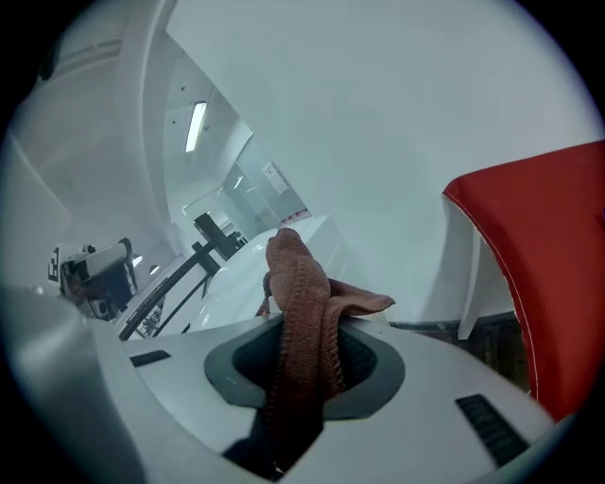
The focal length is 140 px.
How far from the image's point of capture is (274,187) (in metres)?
2.946

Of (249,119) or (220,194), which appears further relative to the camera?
(220,194)

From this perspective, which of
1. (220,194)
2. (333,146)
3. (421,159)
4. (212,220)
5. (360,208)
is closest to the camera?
(421,159)

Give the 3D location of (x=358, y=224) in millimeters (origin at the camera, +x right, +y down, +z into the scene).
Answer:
(160, -61, 414)

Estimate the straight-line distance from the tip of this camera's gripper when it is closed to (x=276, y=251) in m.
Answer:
0.050

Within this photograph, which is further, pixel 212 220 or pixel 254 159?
pixel 254 159

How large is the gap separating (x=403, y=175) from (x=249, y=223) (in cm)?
455.0

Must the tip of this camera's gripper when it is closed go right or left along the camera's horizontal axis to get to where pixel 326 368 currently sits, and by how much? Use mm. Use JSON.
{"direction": "right", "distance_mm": 20}

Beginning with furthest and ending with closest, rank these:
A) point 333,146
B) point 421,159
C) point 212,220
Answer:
1. point 212,220
2. point 333,146
3. point 421,159

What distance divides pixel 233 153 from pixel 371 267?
147.68 inches

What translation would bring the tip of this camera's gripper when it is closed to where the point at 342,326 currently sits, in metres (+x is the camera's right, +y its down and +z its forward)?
(0.029, -0.004, -0.029)

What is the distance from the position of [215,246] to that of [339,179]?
53.91 inches

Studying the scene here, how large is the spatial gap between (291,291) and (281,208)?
333.2cm

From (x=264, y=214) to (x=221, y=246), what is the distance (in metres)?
2.507

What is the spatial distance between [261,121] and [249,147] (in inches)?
116.92

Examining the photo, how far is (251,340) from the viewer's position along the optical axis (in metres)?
0.063

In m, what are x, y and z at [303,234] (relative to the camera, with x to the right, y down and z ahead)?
(-0.002, -0.016, 0.226)

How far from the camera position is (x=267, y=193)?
3136 mm

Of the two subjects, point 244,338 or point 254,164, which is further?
point 254,164

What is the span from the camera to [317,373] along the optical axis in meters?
0.070

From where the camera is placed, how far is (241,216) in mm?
4179

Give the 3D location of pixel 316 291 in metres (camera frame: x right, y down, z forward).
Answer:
(0.007, 0.031, 0.091)

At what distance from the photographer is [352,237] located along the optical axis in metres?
0.457

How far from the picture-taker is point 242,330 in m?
0.070

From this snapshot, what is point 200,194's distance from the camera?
334.3 centimetres

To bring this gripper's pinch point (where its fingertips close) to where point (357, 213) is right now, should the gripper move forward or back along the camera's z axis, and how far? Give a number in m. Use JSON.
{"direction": "forward", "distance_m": 0.285}

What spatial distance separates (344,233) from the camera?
46.1 centimetres
